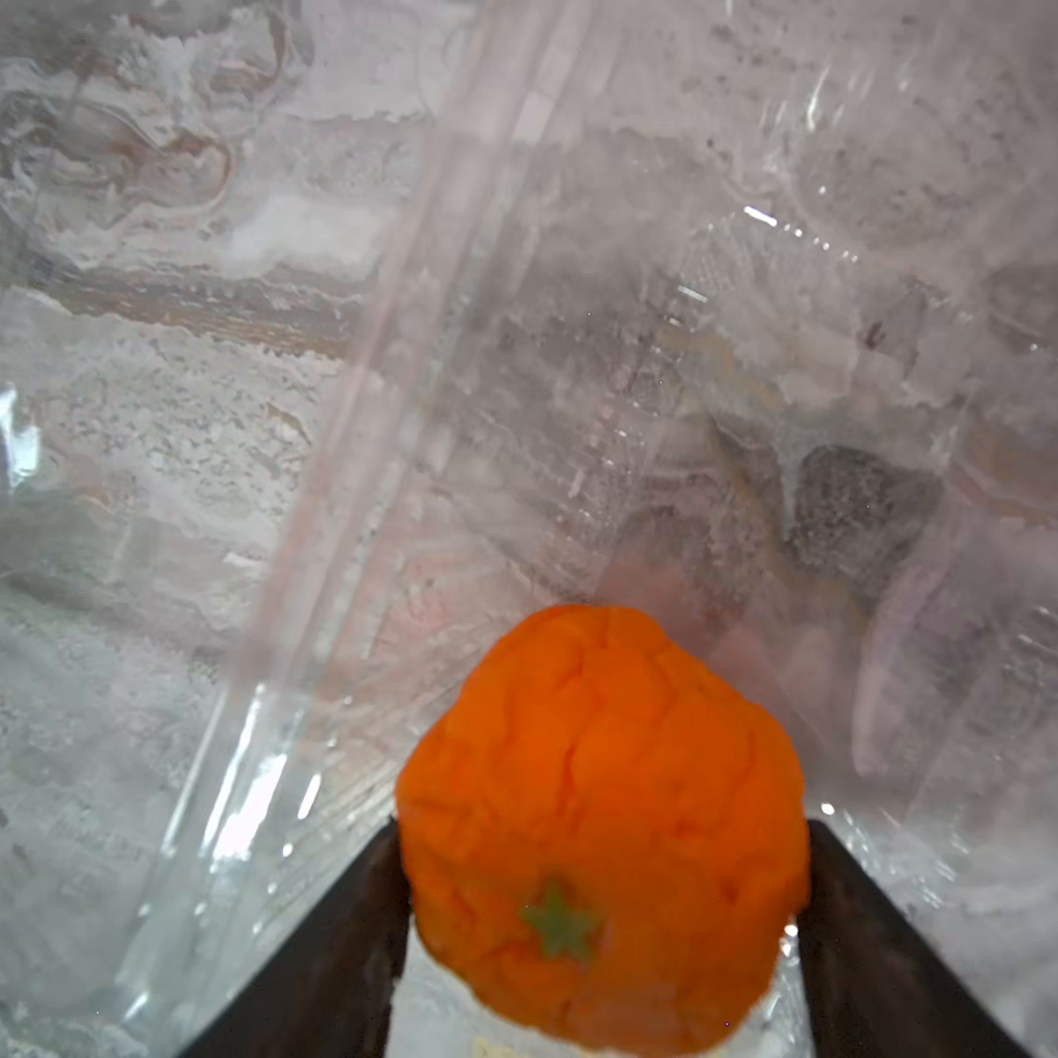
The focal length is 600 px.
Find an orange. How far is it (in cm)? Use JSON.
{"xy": [598, 733], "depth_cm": 7.8}
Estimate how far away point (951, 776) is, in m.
0.118
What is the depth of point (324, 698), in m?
0.134
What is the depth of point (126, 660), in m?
0.139
